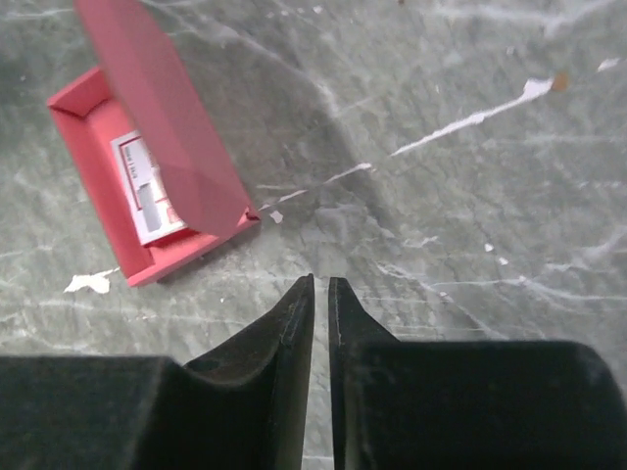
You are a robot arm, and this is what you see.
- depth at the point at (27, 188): 29.7 cm
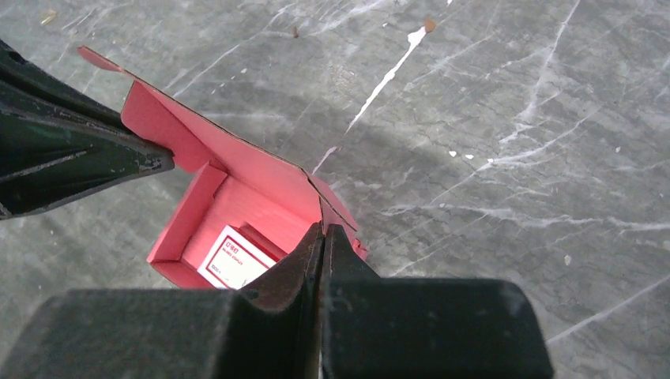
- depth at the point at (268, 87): 26.6 cm
